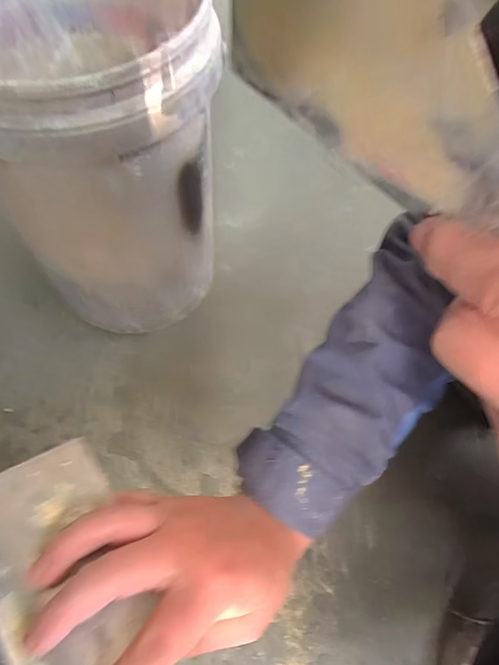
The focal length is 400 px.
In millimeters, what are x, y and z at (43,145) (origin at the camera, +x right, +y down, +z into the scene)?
(-182, -153, 400)

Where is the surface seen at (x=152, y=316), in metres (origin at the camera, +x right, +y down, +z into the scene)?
(-0.149, -0.012, 0.636)

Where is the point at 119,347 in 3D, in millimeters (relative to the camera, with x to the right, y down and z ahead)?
(-208, 35, 649)

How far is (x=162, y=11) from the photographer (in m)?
0.630

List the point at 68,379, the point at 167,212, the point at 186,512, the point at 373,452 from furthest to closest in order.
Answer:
the point at 68,379, the point at 167,212, the point at 373,452, the point at 186,512

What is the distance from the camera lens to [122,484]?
0.517 m

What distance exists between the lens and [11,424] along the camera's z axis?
22.41 inches

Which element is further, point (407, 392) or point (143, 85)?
point (143, 85)

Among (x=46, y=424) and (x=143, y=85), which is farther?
(x=46, y=424)

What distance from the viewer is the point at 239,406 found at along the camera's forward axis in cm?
59.0

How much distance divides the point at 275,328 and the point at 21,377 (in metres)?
0.409

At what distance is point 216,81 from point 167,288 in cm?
24.6

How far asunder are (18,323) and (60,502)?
0.532 metres

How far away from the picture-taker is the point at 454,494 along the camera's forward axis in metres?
0.519

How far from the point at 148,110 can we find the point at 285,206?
0.450m

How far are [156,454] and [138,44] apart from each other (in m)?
0.548

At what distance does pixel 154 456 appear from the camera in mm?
542

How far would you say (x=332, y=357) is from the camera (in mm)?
278

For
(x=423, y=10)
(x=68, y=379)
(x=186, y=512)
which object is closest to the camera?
(x=423, y=10)

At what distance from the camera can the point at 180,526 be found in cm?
19.6

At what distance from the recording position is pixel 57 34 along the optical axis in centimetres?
62.8

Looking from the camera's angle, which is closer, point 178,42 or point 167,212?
point 178,42

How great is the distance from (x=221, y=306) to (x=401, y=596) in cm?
49.9
